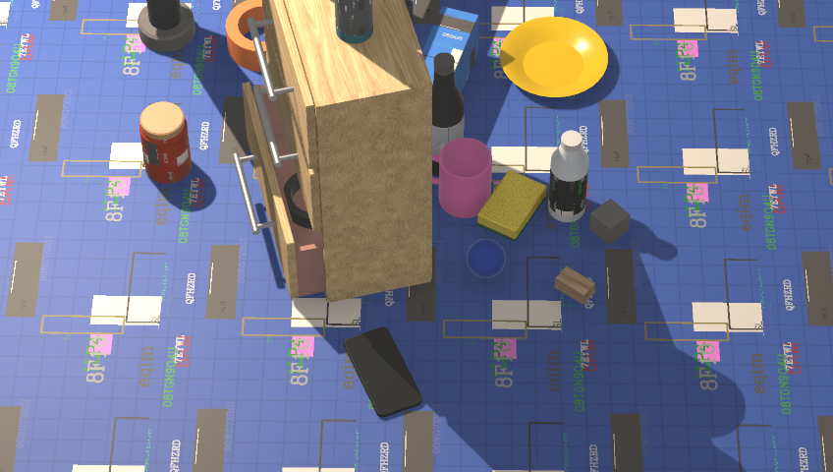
### Camera distance of the mug at pixel column 464, row 177 in m? A rough figure will do. Leave out the unit.
3.6

### From this vantage point, how far off is the sponge at pixel column 512, row 206 in m? A rough figure will do. Leave out the unit.
3.6

### Please compute the straight-line distance between the point at column 319, row 172 and the point at column 422, row 43. Answer in m. A rough figure will do. Leave out the unit.
0.6

### Compute the depth of the point at column 365, row 234 in camera coordinates. Answer in m. A rough figure will do. Leave out the unit.
3.5

### Find the depth of the point at column 590, row 43. Answer in m. A rough figure will do. Leave out the unit.
3.8

### The jar at pixel column 165, row 143: more than 8 meters from the lens or not?
No.

### Report the point-to-point distance between the mug at pixel column 464, row 177 and the sponge at pixel column 512, row 206. Answer in m. A rough figure will do. Leave out the unit.
0.1

